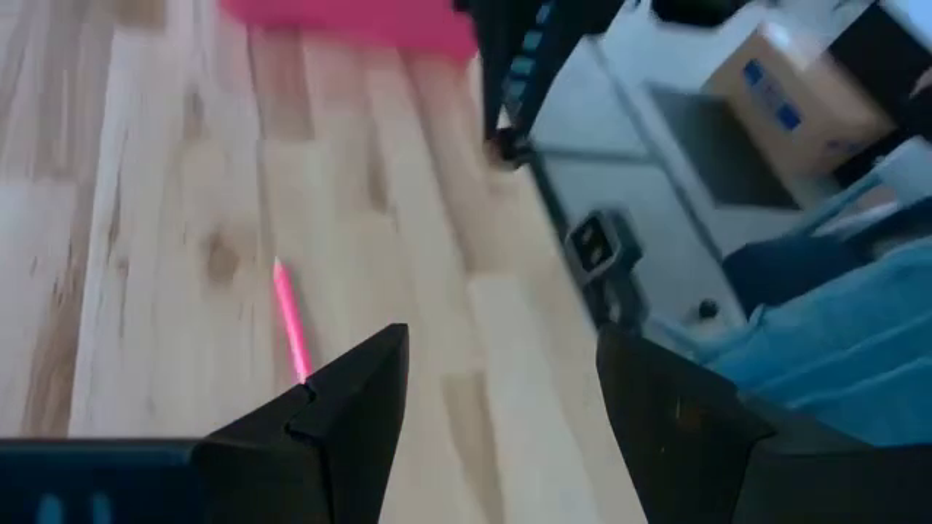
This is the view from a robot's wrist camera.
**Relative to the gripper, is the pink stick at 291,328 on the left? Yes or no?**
Yes

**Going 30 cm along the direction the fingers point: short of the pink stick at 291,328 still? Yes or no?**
No

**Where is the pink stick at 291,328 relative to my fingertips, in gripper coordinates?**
11.4 cm to the left, 7.3 cm down and 14.9 cm forward

